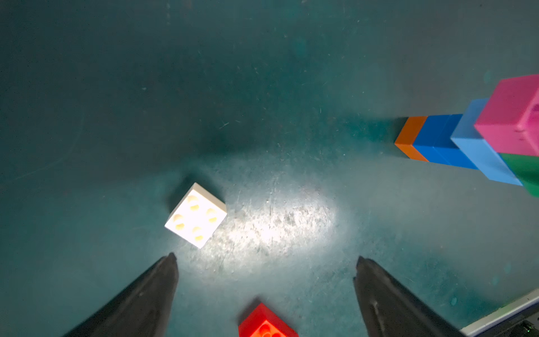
Compute the up-down displacement of the orange brick @ (x=405, y=141) from the gripper's pointing axis in the tool frame. [centimeters] Reply in plain English.
2.4 centimetres up.

How far is the orange brick @ (x=405, y=141) displaced sideways from the gripper fingers (centimeters)? Reply in plain English.
My estimate is 13.5 centimetres to the right.

